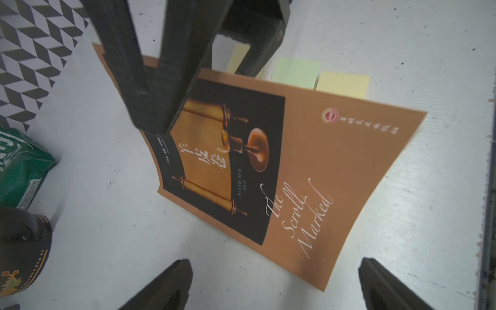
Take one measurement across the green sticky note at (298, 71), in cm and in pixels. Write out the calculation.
Physical span ≈ 5.3 cm
Edges: (275, 67), (317, 75)
Span in pixels = √((317 − 275)² + (75 − 67)²) = 43 px
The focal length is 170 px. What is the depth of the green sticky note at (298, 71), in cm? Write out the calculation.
Distance from the camera = focal length × physical span ÷ span in pixels = 170 × 5.3 ÷ 43 = 21.0 cm
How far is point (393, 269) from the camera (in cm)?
14.5
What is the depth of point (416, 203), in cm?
15.1
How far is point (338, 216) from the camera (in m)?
0.12
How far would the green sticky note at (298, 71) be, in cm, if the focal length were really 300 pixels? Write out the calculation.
Distance from the camera = focal length × physical span ÷ span in pixels = 300 × 5.3 ÷ 43 = 37.0 cm
